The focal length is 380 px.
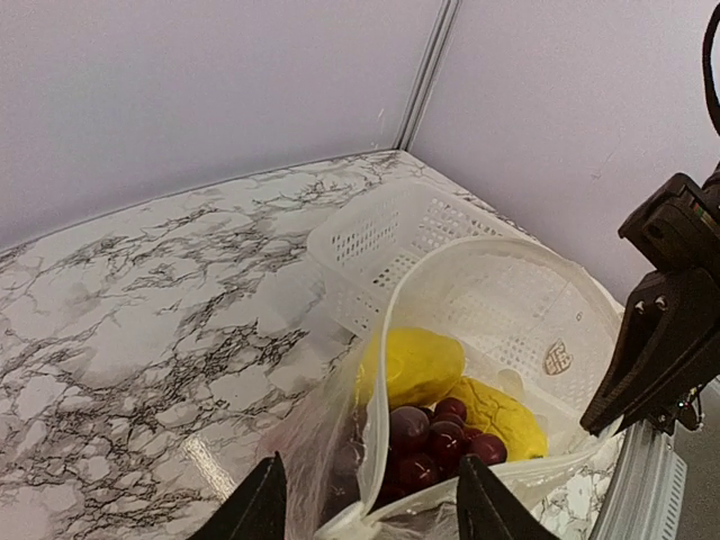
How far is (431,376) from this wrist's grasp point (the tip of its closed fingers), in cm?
12.8

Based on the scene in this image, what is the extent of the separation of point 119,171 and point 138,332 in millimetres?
266

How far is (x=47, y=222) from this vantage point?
39.9 cm

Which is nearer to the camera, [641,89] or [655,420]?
[655,420]

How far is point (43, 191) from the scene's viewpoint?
1.224 ft

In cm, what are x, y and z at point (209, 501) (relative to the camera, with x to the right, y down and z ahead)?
(-12.4, 17.6, 24.7)

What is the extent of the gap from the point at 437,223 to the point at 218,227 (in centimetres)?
30.7

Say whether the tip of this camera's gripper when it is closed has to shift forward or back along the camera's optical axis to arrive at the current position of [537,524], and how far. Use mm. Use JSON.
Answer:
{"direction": "back", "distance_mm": 35}

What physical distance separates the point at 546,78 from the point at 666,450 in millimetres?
708

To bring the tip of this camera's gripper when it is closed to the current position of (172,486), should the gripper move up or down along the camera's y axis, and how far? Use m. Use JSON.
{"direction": "down", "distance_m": 0.114}

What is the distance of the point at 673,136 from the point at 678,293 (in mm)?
651

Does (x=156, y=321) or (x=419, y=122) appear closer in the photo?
(x=156, y=321)

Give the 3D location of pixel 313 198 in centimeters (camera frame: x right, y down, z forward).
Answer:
(-8.9, -13.1, 61.4)

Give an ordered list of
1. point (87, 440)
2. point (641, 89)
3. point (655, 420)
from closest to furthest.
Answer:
1. point (87, 440)
2. point (655, 420)
3. point (641, 89)

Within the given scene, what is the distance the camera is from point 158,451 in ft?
0.860

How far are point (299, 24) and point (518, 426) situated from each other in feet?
2.036

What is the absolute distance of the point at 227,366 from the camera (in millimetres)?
346

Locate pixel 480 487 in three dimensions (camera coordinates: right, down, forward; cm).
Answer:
(2.5, 4.7, 7.4)

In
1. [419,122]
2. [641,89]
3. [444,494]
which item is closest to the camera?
[444,494]

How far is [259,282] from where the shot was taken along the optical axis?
44.1cm

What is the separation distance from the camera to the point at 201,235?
1.554 feet

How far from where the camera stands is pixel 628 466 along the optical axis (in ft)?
1.194

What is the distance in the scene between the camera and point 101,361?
30.2cm

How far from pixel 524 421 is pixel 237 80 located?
0.576 meters

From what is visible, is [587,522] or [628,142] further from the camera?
[628,142]

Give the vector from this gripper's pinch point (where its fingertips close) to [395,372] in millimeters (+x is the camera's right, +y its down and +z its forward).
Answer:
(14, -2, 109)

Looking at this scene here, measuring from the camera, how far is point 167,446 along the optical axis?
0.269 meters
